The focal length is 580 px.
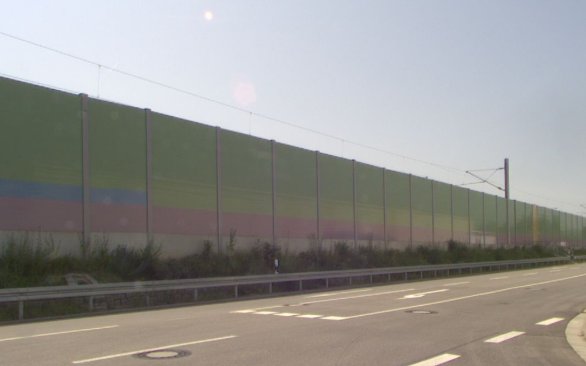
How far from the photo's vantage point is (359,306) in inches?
625

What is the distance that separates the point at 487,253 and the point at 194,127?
34.6 meters

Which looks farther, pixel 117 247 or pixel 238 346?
pixel 117 247

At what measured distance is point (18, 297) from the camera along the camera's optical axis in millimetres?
14840

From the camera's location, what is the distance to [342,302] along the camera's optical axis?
17.0 meters

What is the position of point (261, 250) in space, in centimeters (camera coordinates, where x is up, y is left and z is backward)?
(-302, 146, -2691)

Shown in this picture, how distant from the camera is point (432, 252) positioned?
3962cm

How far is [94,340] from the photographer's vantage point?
969 cm

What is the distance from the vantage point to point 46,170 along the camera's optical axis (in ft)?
63.4

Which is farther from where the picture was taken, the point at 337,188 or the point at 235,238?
the point at 337,188

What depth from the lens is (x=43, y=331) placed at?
36.7ft

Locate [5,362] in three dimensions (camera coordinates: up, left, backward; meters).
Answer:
(-2.31, 3.86, -7.74)

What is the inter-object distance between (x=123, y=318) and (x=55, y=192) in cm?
735

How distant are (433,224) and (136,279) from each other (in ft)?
91.0

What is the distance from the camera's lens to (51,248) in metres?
18.7

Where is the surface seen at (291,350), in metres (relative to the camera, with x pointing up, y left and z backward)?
(-2.43, 0.02, -8.54)

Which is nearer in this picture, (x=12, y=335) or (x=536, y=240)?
(x=12, y=335)

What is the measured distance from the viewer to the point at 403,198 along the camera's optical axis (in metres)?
39.5

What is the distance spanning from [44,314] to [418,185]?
3046 centimetres

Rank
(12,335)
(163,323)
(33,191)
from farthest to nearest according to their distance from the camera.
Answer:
(33,191)
(163,323)
(12,335)

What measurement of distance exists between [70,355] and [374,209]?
95.8ft

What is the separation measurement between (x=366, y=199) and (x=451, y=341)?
26179 millimetres

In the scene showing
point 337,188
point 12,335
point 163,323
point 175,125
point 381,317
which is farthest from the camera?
point 337,188
